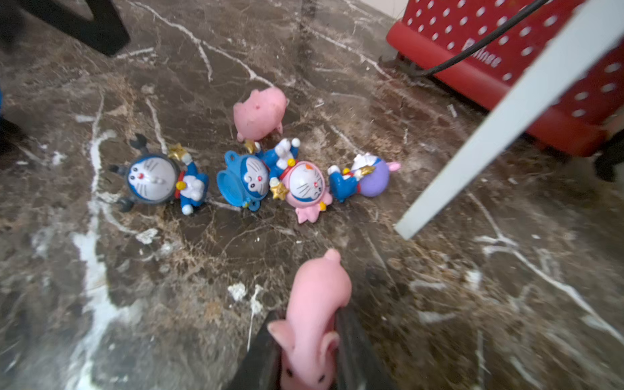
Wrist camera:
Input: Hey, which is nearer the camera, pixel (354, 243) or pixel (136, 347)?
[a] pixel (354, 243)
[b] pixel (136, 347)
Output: b
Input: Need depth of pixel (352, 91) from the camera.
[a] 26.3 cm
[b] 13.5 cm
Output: a
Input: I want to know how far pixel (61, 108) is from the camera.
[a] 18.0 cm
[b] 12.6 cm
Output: a
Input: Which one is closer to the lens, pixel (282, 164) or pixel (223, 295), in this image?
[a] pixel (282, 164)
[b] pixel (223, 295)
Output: b
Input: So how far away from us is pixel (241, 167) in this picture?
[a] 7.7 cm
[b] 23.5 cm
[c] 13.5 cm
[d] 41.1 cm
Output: c
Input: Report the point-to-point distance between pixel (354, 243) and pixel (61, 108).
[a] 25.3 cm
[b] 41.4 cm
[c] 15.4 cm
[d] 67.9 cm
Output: a
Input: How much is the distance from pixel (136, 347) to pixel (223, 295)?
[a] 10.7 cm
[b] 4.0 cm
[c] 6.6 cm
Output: b
